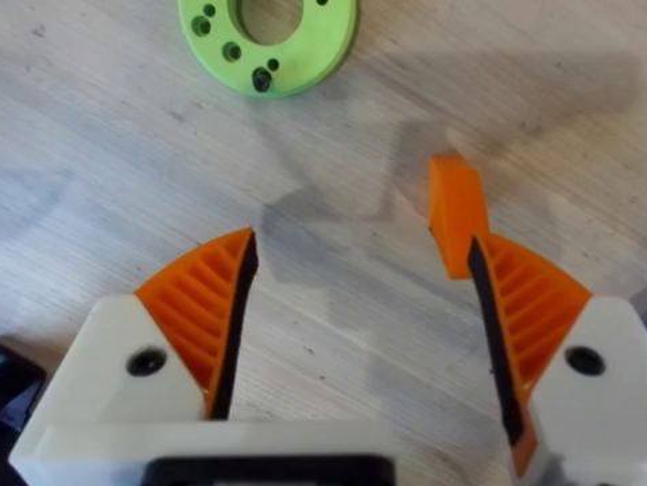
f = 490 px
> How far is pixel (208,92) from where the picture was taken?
~11.3 in
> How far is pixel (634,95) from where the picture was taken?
~10.4 in
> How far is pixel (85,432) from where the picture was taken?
~4.0 in
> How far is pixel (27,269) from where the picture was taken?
~13.0 in
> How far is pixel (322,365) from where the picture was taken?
~13.0 in
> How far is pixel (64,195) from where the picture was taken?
~12.3 in
